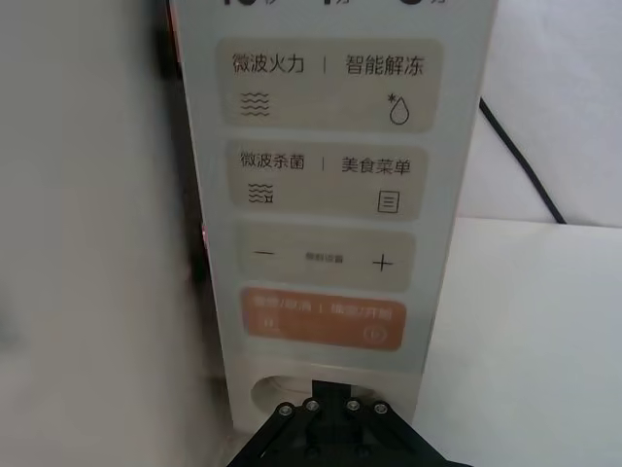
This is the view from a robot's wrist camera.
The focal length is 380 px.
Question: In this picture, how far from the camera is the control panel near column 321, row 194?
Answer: 11 centimeters

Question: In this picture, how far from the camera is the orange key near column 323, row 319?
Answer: 14 centimeters

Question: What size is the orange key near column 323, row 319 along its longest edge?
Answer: 6 centimeters

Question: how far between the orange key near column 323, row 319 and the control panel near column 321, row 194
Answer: 5 centimeters

